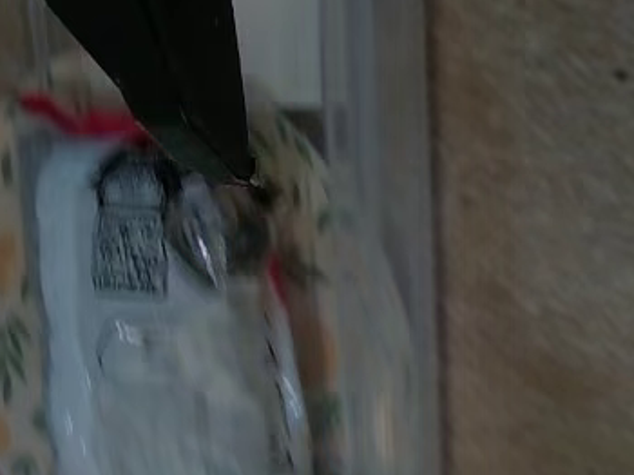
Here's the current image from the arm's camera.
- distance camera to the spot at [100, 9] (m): 0.075
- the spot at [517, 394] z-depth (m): 0.213
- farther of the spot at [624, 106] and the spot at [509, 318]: spot at [509, 318]
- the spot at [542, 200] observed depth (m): 0.196
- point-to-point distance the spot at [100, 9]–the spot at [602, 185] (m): 0.149
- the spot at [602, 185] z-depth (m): 0.187
